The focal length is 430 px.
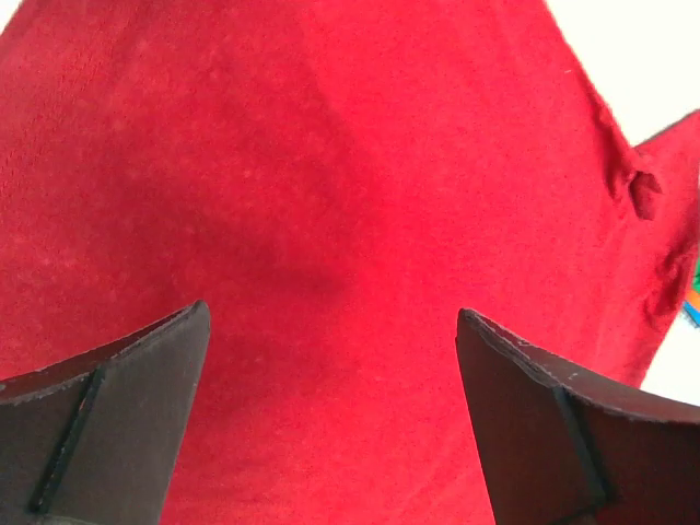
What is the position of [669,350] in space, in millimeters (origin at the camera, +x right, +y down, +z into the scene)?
(442, 117, 582)

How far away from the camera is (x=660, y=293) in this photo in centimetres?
49.9

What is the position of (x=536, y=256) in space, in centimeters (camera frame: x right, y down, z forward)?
(15.9, -0.7, 36.0)

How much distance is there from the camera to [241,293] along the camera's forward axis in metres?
0.224

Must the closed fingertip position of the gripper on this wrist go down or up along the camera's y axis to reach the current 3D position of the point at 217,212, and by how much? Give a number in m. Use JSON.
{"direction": "up", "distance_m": 0.043}

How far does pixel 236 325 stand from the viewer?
22.7 cm

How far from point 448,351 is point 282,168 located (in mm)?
191

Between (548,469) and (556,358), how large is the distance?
2.7 cm

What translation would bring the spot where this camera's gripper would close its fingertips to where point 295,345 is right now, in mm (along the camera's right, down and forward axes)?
(-25, 29, 100)

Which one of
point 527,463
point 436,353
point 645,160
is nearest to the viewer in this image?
point 527,463

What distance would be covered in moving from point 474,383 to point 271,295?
13.4cm

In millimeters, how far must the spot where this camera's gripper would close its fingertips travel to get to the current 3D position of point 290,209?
96

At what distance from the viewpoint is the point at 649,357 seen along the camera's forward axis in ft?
1.708

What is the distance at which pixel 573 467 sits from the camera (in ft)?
0.232

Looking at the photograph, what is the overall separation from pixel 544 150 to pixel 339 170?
188 mm

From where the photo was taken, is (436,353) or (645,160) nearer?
(436,353)

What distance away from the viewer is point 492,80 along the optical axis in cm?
28.7

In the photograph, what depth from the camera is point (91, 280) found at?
185 millimetres

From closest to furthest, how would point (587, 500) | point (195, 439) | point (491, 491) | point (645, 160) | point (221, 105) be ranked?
1. point (587, 500)
2. point (491, 491)
3. point (221, 105)
4. point (195, 439)
5. point (645, 160)

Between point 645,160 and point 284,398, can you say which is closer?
point 284,398

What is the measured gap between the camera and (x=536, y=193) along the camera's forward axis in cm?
34.0

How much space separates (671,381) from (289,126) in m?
0.679

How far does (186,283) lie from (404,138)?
15.0 cm

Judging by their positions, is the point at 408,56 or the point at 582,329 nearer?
the point at 408,56

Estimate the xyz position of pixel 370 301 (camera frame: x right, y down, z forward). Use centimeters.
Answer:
(1.4, 2.3, 27.2)

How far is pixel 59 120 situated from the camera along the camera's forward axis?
16.6cm

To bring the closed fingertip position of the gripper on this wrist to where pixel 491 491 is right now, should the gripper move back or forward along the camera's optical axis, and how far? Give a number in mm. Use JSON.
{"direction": "back", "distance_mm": 37}
